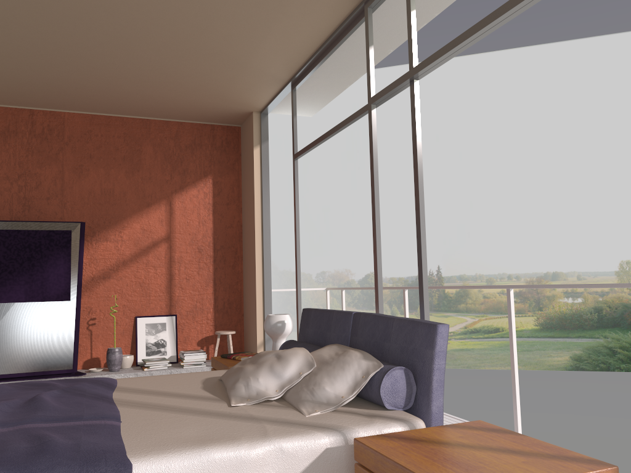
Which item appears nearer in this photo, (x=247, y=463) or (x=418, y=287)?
(x=247, y=463)

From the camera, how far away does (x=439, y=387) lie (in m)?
2.34

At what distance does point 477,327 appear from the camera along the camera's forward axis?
21517mm

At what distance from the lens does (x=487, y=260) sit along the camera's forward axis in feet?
70.9

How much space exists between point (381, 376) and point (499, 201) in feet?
67.5

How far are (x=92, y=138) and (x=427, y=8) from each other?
405cm

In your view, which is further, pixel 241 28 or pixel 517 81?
pixel 517 81

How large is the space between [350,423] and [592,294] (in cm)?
2091

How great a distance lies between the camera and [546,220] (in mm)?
21057

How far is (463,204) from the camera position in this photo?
2205 cm

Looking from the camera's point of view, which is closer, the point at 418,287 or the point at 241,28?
the point at 241,28

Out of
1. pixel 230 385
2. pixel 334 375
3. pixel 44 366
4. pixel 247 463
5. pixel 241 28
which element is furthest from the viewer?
pixel 44 366

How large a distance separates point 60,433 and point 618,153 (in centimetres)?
2251

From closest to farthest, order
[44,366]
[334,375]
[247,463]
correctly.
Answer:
[247,463], [334,375], [44,366]

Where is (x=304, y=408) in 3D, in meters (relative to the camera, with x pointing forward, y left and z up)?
(2.38, 0.05, -0.75)

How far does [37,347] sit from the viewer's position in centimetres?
542

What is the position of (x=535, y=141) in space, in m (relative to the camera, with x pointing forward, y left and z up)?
(21.41, -8.61, 3.73)

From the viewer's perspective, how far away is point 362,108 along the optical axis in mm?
4048

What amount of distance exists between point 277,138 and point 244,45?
20373 millimetres

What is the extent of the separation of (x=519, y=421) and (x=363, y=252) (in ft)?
64.3

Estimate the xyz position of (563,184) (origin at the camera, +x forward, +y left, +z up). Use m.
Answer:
(20.96, -9.52, 2.00)

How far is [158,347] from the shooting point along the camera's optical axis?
6.22 metres

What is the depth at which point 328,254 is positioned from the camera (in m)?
23.6
